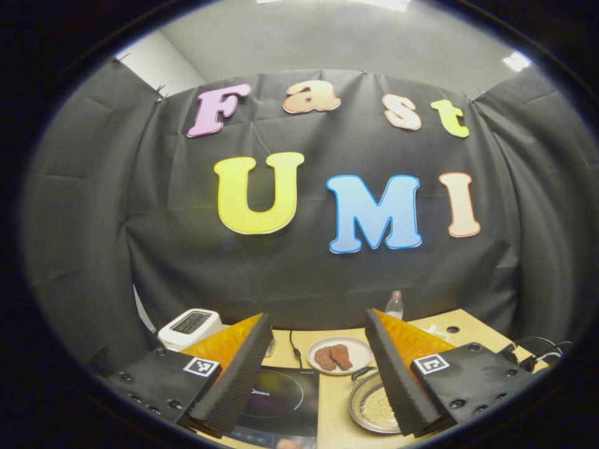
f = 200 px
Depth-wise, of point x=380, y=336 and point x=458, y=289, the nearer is point x=380, y=336.
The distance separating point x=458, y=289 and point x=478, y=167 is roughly 688 millimeters.
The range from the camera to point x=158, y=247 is 731 millimeters.
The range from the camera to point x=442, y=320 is 551 millimeters.
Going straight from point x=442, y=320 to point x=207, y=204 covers 1068 millimeters.
